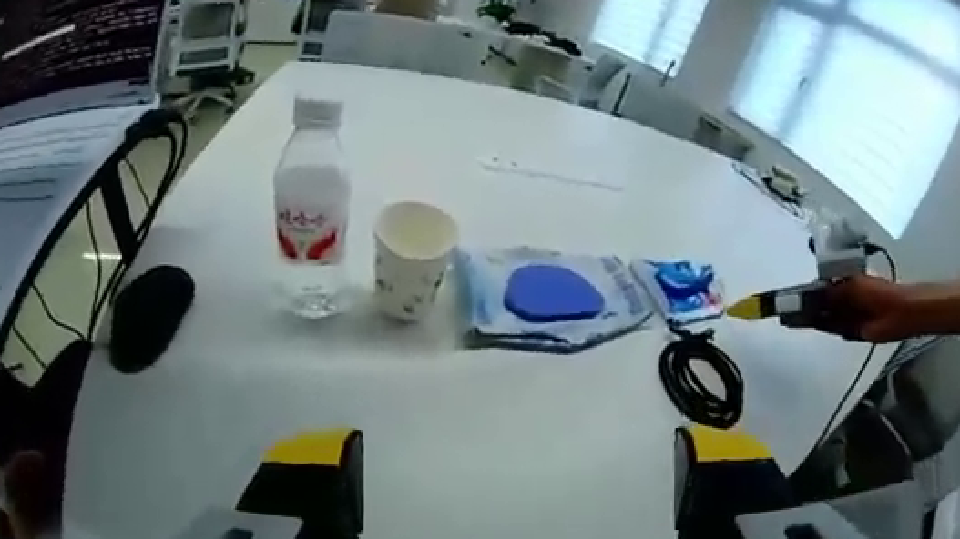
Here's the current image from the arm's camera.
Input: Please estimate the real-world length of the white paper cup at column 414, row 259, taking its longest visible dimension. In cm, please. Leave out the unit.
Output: 9.5
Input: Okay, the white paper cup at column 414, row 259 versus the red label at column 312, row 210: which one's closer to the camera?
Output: red label
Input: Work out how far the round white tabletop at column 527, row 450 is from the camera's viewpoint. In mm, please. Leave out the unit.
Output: 251
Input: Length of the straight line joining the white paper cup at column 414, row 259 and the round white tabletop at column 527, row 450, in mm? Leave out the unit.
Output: 156
